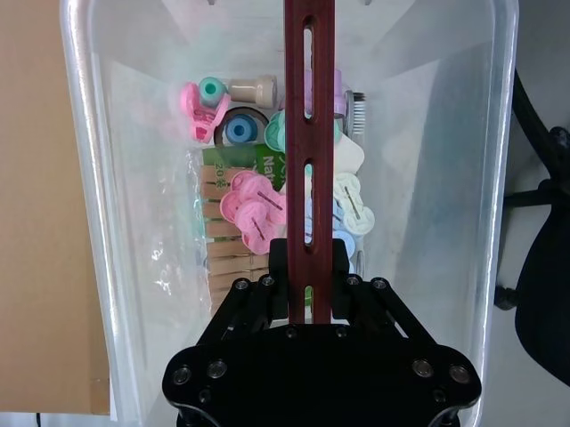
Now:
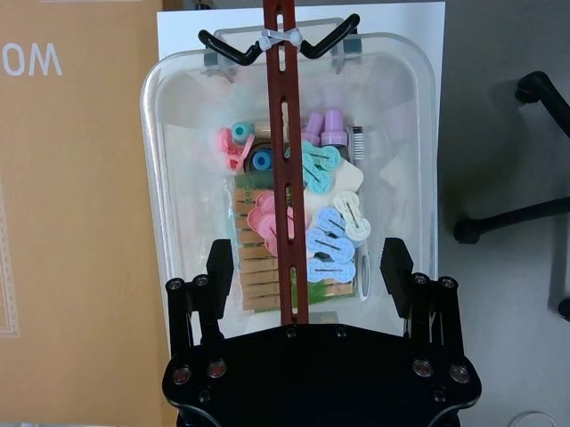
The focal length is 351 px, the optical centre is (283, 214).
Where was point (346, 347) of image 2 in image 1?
on the gripper
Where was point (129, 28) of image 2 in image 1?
out of view
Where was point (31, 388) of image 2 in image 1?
out of view
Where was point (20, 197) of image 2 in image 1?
out of view
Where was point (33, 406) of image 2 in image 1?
out of view
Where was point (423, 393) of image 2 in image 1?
on the gripper
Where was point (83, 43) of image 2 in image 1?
out of view
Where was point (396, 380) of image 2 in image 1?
on the gripper
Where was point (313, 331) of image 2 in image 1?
on the gripper
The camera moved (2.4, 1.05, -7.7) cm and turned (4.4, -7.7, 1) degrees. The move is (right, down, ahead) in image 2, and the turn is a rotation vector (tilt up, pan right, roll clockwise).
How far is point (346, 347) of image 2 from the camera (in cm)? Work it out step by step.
Same point in image 1: it moves with the camera, so can't triangulate
Depth by eye ≈ 11.6 cm
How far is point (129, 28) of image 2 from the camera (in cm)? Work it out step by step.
Same point in image 1: out of view, so can't triangulate
Depth by eye ≈ 41.1 cm
